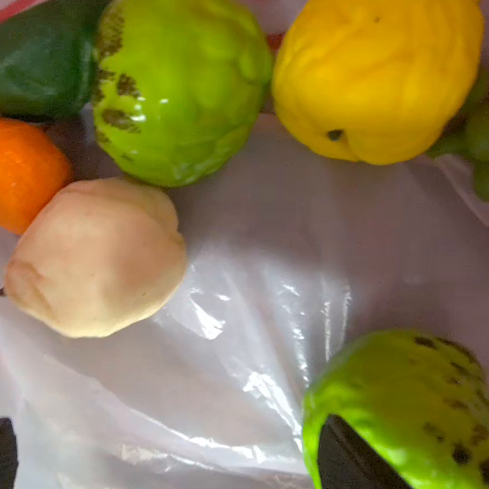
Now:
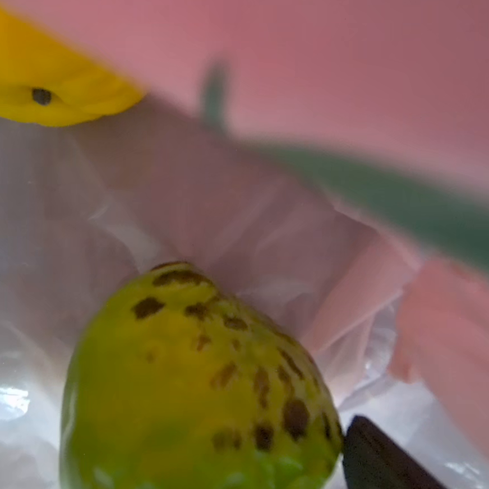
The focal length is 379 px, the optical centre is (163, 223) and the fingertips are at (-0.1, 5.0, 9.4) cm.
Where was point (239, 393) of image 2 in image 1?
[460, 419]
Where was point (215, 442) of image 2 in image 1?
[425, 426]
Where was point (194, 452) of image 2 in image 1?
[409, 423]
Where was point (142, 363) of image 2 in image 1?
[404, 360]
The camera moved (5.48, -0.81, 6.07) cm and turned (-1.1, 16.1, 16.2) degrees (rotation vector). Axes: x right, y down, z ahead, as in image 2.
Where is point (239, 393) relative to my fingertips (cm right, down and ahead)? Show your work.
Match in image 1: (460, 419)
Lens distortion: small
Without the rotation = (460, 419) rotated by (1.1, -16.1, -16.2) degrees = (348, 317)
Disparity in x = 348 - 239 = 109 px
Pixels from centre = 348 - 163 = 185 px
Depth = (focal length * move right - pixels from centre * move ahead) / disparity = (379 * 5.48 - 185 * 6.07) / 109 = (2076.92 - 1122.95) / 109 = 953.97 / 109 = 8.8 cm
Right of the camera ~ 1.8 cm
Down from the camera ~ 3.7 cm
Offset = (right, down, depth) - fingertips = (1.8, 3.7, 8.8) - (-0.1, 5.0, 9.4) = (1.9, -1.3, -0.6) cm
If I closed now, would that point be between the fingertips? maybe
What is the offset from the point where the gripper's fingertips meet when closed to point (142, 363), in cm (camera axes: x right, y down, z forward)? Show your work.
Match in image 1: (404, 360)
Lens distortion: small
Without the rotation = (404, 360) rotated by (1.1, -16.1, -16.2) degrees = (297, 286)
Disparity in x = 297 - 142 = 155 px
Pixels from centre = 297 - 163 = 134 px
Depth = (focal length * move right - pixels from centre * move ahead) / disparity = (379 * 5.48 - 134 * 6.07) / 155 = (2076.92 - 813.38) / 155 = 1263.54 / 155 = 8.2 cm
Right of the camera ~ -0.5 cm
Down from the camera ~ 2.8 cm
Offset = (right, down, depth) - fingertips = (-0.5, 2.8, 8.2) - (-0.1, 5.0, 9.4) = (-0.4, -2.2, -1.2) cm
If I closed now, would that point be between the fingertips? no
